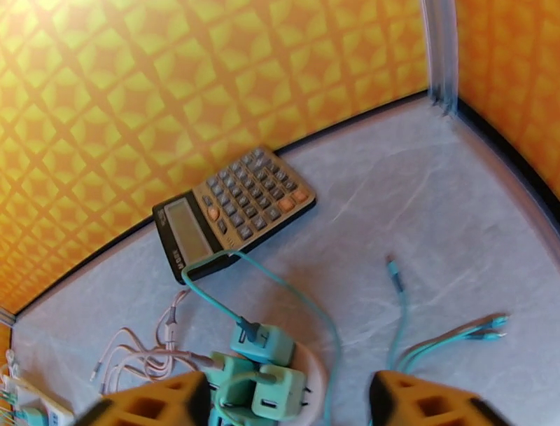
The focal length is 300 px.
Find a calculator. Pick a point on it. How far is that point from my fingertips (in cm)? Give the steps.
Where the fingertips would meet: at (295, 375), depth ≈ 9.0 cm
Calculator: at (257, 194), depth ≈ 35.8 cm
Ahead = object depth − fingertip depth = 35.8 − 9.0 = 26.8 cm
Right of the fingertips ≈ -4.0 cm
Down from the fingertips ≈ -9.1 cm
Total distance = √(ahead² + right² + down²) = √(26.8² + (-4.0)² + (-9.1)²) = 28.6 cm
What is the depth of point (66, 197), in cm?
36.7
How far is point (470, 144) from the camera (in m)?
0.321
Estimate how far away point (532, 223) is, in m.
0.240
